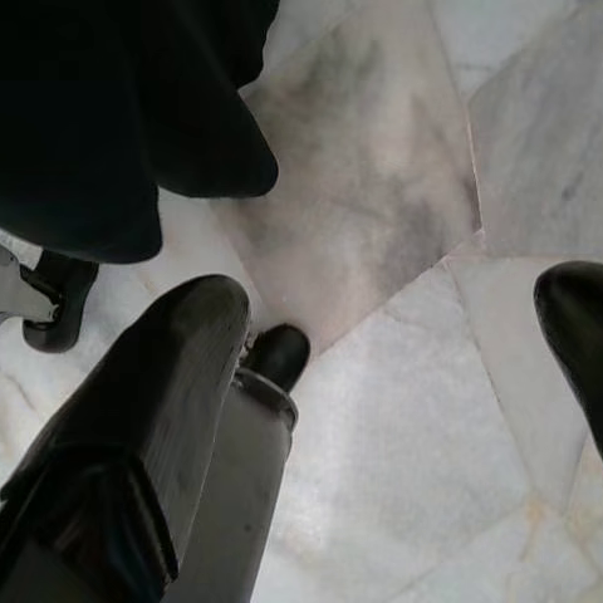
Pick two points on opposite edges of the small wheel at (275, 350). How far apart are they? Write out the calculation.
Physical size: about 6.8 cm
Opposite edges: (257, 339), (304, 368)
Size in the image = sqrt((304 - 257)^2 + (368 - 339)^2) = 55 px
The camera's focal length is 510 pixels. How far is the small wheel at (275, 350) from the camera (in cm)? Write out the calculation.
Depth = focal length * physical size / size in the image = 510 * 6.8 / 55 = 63.1 cm
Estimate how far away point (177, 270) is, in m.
0.646
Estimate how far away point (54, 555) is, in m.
0.075
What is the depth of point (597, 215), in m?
0.641
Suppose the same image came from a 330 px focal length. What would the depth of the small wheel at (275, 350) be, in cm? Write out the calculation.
Depth = focal length * physical size / size in the image = 330 * 6.8 / 55 = 40.8 cm
